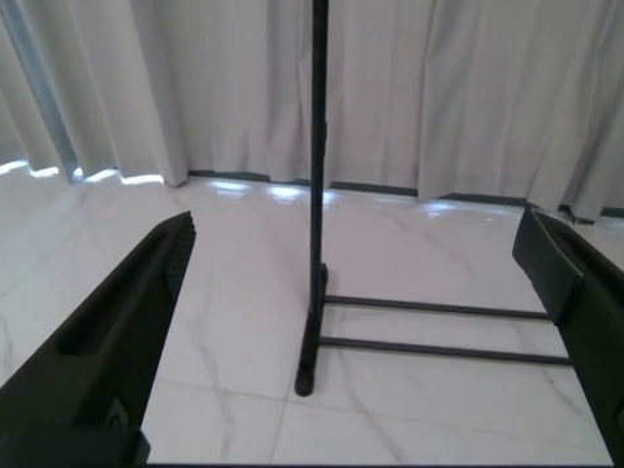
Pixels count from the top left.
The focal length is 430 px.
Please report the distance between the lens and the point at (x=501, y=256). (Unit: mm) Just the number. 1286
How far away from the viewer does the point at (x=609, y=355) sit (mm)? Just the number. 152
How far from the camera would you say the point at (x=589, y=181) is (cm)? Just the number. 135.6
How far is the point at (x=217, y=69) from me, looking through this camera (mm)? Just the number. 1455
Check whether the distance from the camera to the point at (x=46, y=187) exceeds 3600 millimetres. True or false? false
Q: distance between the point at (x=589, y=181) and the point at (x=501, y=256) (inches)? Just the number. 16.4
